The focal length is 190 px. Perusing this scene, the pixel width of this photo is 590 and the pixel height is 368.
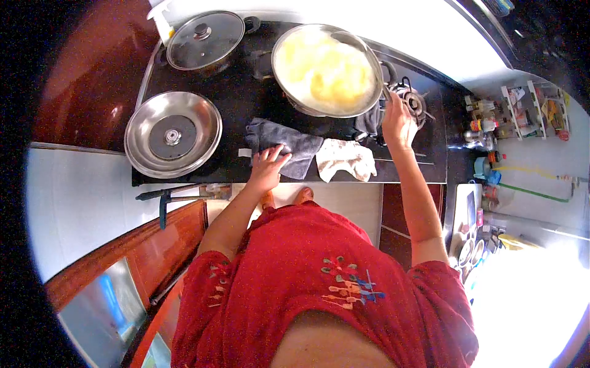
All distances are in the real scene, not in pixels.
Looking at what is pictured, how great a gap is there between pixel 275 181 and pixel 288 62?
325 millimetres

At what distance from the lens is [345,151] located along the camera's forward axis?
0.60 meters

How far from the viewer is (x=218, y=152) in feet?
1.67

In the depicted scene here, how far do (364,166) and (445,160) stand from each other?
506 mm

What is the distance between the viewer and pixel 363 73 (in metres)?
0.46

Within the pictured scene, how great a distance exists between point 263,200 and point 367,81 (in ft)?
3.43

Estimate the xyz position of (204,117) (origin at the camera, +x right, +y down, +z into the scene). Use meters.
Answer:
(-0.331, -0.208, 0.458)

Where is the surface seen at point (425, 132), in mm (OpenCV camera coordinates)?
(519, -265, 760)

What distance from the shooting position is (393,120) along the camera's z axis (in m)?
0.36

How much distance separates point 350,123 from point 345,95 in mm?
163

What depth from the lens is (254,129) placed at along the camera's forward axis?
1.703ft

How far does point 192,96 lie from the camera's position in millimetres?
455

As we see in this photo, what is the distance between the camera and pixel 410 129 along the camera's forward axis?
0.35m

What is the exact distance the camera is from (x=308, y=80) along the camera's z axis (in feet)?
1.41

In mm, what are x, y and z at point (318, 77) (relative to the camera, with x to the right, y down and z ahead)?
(5, -291, 435)

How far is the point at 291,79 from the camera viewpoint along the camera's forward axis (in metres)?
0.42
